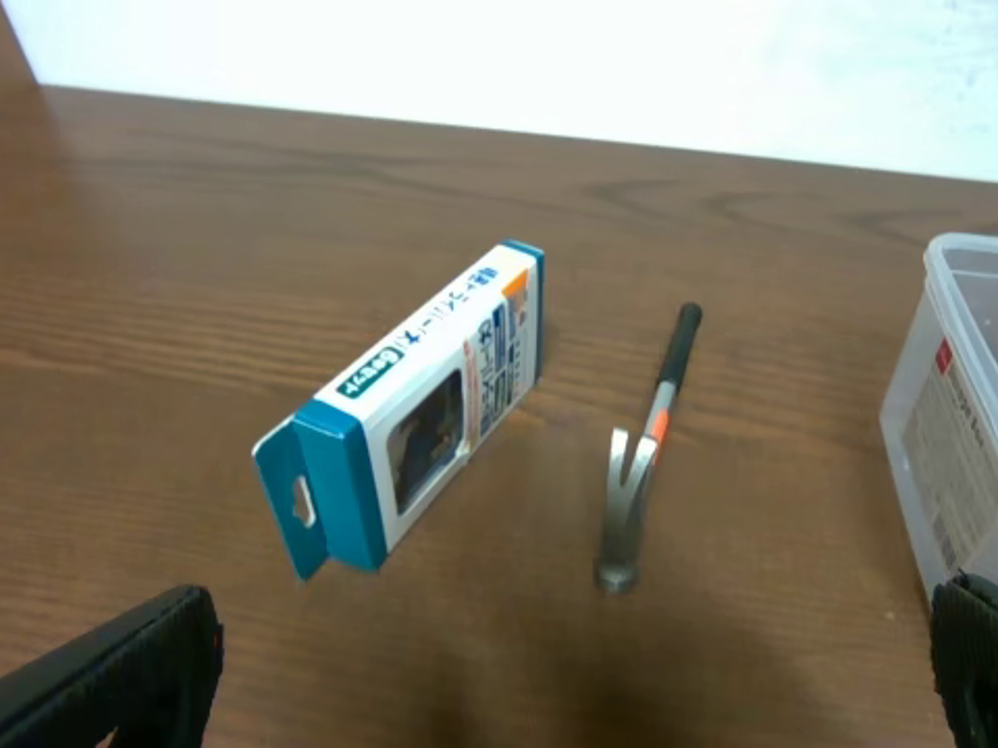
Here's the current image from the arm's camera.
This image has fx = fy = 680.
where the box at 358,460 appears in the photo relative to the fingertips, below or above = above
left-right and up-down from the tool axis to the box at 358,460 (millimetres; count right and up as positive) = [-79, -51]
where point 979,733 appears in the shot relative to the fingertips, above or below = below
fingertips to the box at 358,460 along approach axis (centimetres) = 11.8
